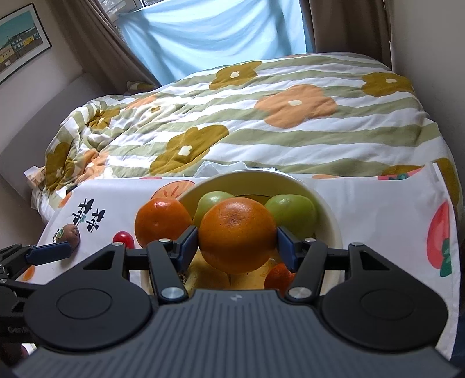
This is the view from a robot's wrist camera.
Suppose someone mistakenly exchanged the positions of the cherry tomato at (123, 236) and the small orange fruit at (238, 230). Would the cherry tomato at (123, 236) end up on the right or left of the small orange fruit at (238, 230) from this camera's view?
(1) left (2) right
2
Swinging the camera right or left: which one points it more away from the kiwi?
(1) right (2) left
1
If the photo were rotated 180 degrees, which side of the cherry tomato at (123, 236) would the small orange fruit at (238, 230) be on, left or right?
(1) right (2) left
2
